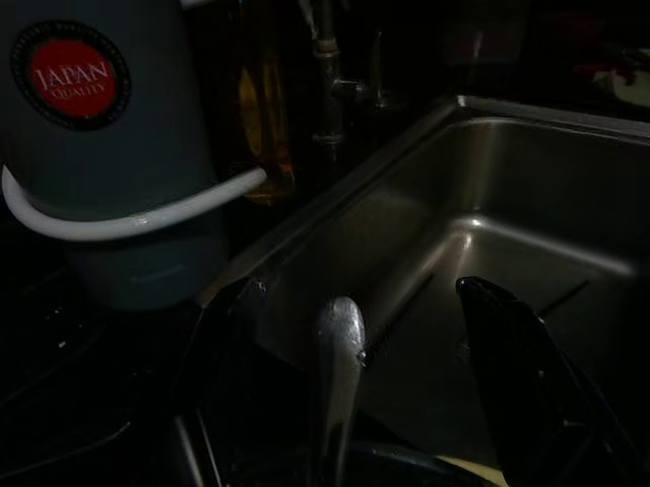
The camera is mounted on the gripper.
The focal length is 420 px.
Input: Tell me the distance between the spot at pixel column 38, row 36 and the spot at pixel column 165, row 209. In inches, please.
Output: 3.8 in
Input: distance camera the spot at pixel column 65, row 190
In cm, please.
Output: Somewhere near 21.7 cm.
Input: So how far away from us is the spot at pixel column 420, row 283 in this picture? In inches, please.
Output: It's 22.5 in away.
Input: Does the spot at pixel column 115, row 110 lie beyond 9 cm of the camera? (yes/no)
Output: Yes
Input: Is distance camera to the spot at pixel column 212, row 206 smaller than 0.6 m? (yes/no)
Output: Yes
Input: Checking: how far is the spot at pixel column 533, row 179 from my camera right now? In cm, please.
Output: The camera is 57.8 cm from the spot at pixel column 533, row 179.
